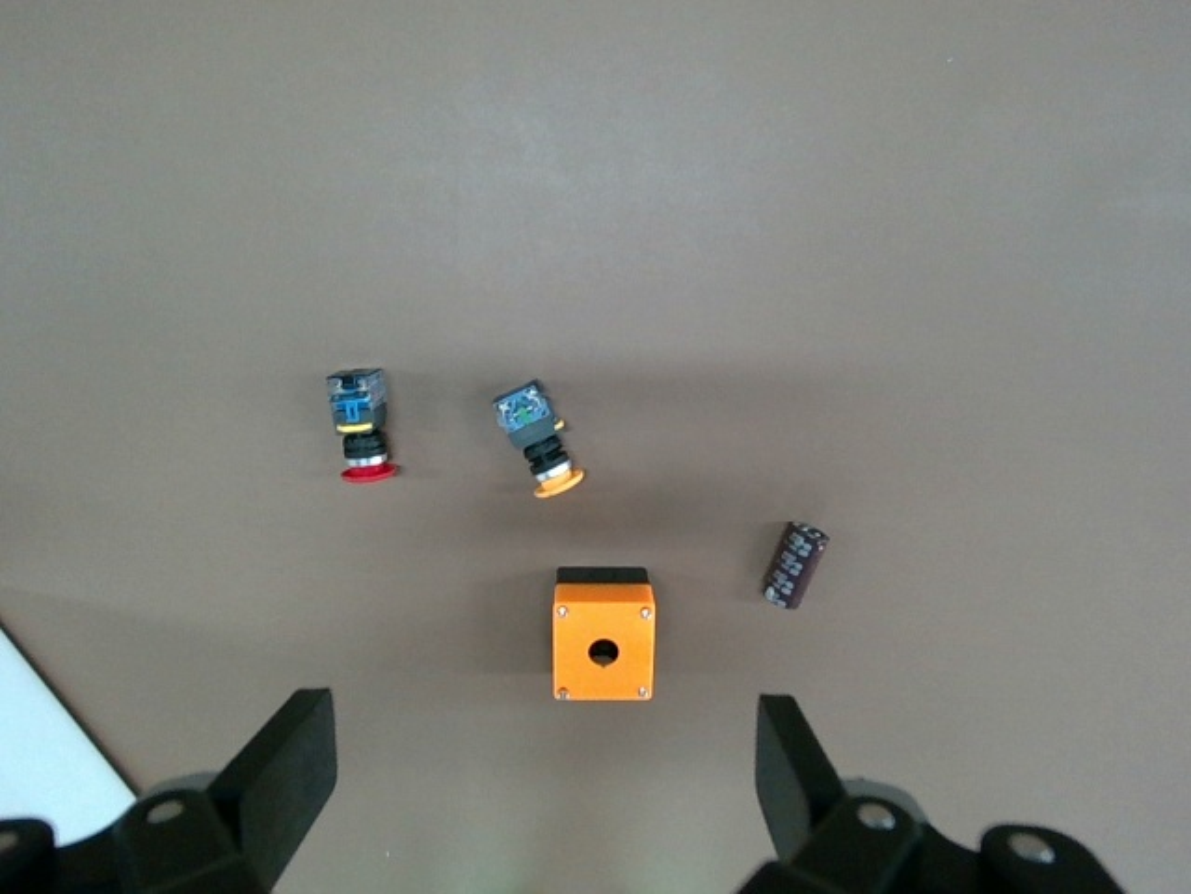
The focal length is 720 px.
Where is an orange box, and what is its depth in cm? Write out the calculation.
Pixel: (605, 609)
Edges: (604, 568), (604, 699)
Size in the image = 699 - 568 = 131 px
Real size ~ 9.6 cm
Depth = focal length * real size / size in the image = 720 * 9.6 / 131 = 52.8 cm
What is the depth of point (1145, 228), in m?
0.51
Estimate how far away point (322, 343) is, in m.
0.52
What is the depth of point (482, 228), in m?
0.50
